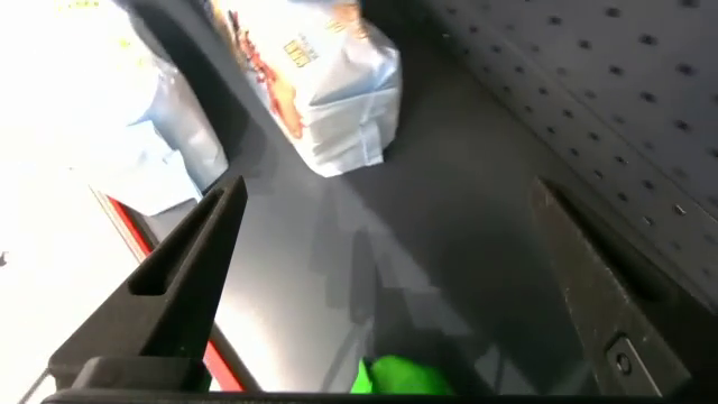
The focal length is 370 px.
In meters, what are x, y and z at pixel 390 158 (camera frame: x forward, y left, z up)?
(0.298, -0.031, 0.037)

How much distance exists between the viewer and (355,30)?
0.658 feet

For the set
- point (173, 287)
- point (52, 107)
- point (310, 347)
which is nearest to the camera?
point (173, 287)

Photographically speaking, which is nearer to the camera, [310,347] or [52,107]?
[52,107]

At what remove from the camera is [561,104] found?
0.282 m

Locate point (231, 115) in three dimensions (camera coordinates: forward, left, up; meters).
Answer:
(0.300, 0.097, 0.073)

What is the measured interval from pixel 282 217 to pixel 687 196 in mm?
276

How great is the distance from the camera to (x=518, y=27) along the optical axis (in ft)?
0.899

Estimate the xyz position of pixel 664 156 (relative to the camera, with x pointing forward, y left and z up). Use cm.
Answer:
(24.1, -20.8, 3.2)

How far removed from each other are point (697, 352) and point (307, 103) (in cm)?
16.9

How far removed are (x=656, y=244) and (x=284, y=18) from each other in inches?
12.32

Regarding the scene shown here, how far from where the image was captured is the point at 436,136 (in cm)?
31.0

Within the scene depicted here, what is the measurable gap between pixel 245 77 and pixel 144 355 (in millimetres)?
283

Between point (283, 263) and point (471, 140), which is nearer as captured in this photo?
point (283, 263)

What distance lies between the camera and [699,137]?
0.219 meters

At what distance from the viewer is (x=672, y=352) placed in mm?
65

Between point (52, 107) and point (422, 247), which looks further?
point (422, 247)

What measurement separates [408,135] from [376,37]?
113 mm

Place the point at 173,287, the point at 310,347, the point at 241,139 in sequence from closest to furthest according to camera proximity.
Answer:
1. the point at 173,287
2. the point at 310,347
3. the point at 241,139

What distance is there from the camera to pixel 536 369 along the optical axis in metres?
0.249

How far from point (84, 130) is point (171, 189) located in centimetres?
7.7

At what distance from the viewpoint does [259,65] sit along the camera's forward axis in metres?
0.228

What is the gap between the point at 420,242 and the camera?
27.7 centimetres
